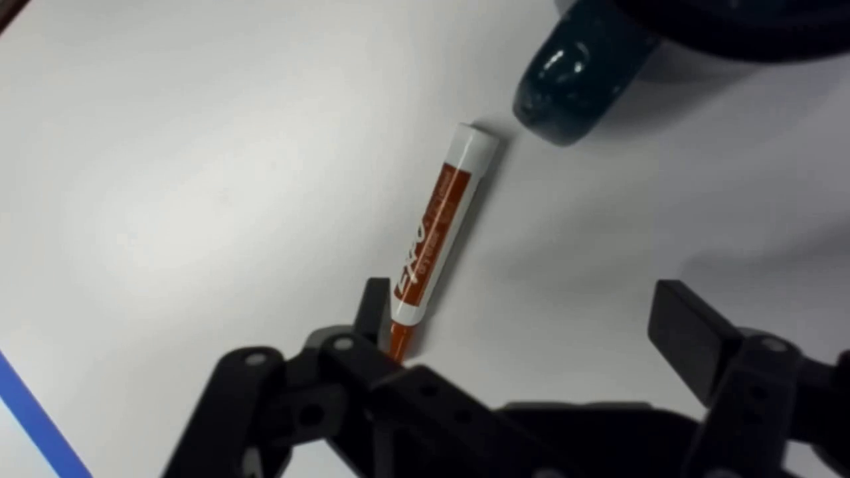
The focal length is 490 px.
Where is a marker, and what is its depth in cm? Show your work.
Location: (473, 147)
Edge pixels: (415, 235), (449, 250)
Apparent span = sqrt((449 - 415)**2 + (250 - 235)**2) = 37 px
True span ~ 1.6 cm
Depth = focal length * true span / apparent span = 490 * 1.6 / 37 = 21.2 cm
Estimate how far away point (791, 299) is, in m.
0.200
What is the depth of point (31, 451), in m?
0.310
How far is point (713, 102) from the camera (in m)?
0.190
